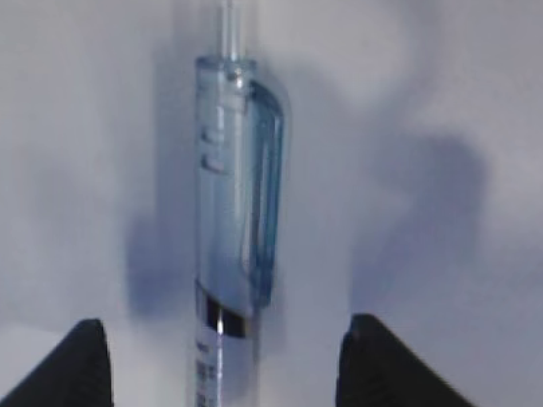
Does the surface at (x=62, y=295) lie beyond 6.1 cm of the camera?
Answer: Yes
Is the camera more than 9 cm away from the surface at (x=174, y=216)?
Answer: Yes
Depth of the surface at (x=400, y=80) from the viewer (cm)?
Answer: 12.0 cm
